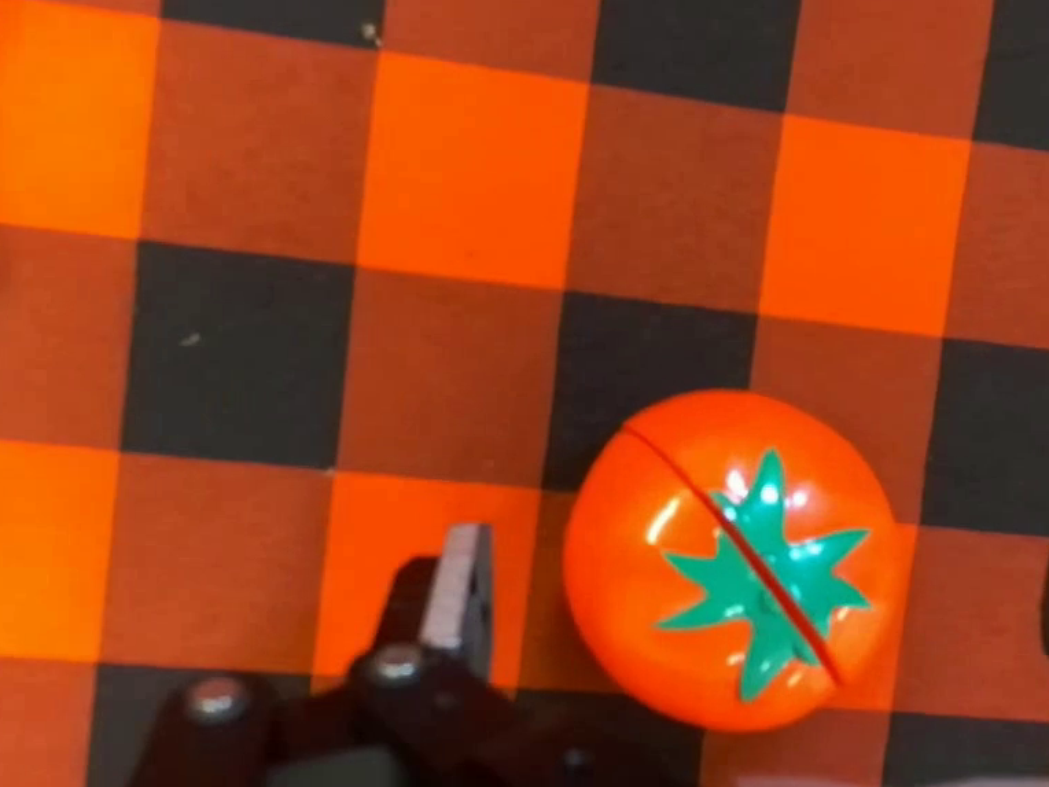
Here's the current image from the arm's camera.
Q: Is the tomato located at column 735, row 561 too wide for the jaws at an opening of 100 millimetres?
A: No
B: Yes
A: A: No
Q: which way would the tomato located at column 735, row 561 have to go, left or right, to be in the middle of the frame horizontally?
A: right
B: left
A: B: left
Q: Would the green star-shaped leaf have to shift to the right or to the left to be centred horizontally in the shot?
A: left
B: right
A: A: left
